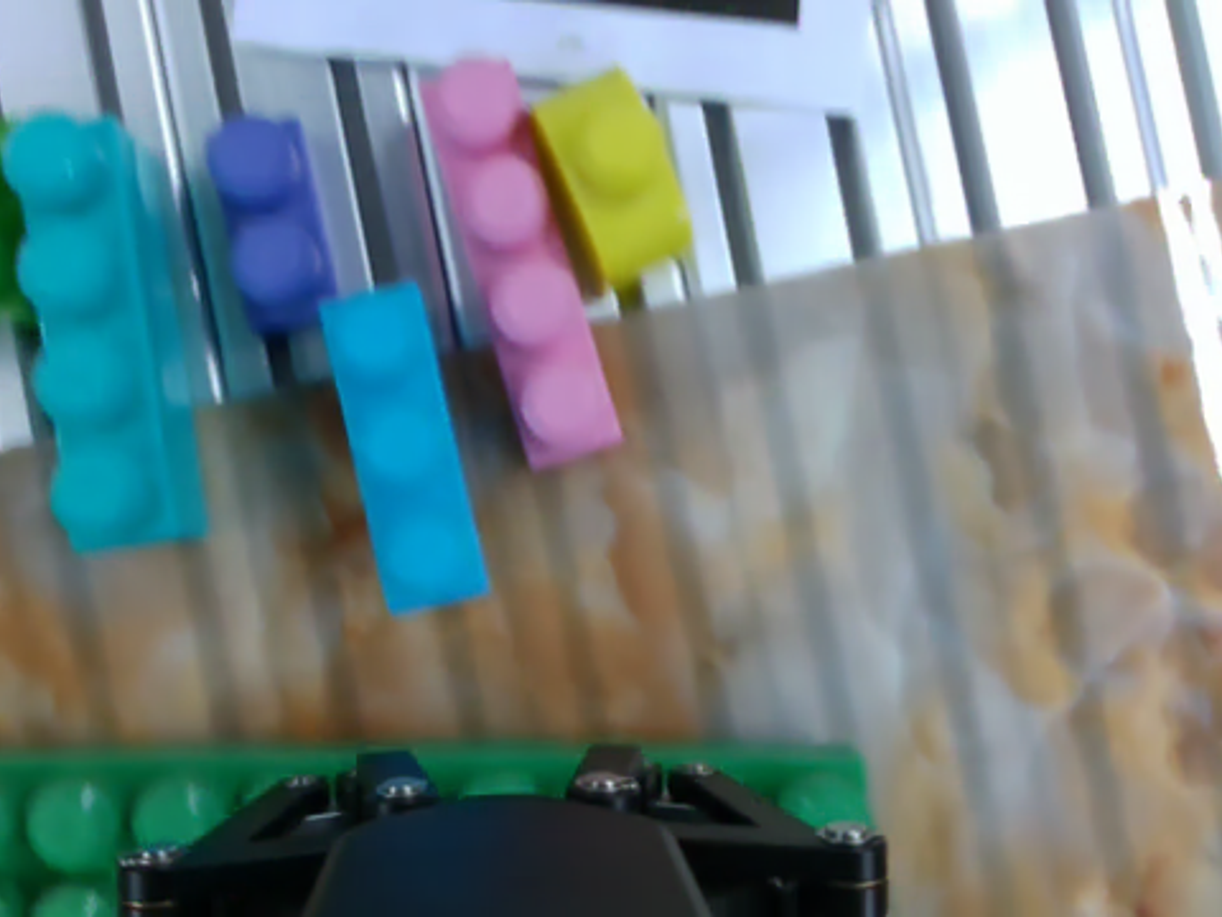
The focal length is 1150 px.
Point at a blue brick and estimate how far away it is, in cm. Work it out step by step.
Position in the image: (378, 329)
Opposite edges: (368, 294), (440, 604)
Span in pixels = √((440 - 368)² + (604 - 294)²) = 318 px
Real span ≈ 9.3 cm
Depth = focal length · real span / span in pixels = 1150 · 9.3 / 318 = 33.6 cm
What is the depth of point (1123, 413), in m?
0.384
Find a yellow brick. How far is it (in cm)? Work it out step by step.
Position in the image: (619, 202)
Opposite edges: (582, 85), (642, 272)
Span in pixels = √((642 - 582)² + (272 - 85)²) = 196 px
Real span ≈ 6.0 cm
Depth = focal length · real span / span in pixels = 1150 · 6.0 / 196 = 35.2 cm
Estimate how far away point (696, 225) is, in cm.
38.7
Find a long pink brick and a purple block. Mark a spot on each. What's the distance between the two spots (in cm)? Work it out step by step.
Long pink brick: at (563, 406), depth ≈ 34.6 cm
Purple block: at (258, 149), depth ≈ 35.1 cm
Gap across the image ≈ 12.2 cm
Depth gap = 35.1 - 34.6 = 0.5 cm
Total distance = √(gap across the image² + depth gap²) = √(12.2² + 0.5²) = 12.2 cm
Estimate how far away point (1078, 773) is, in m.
0.381
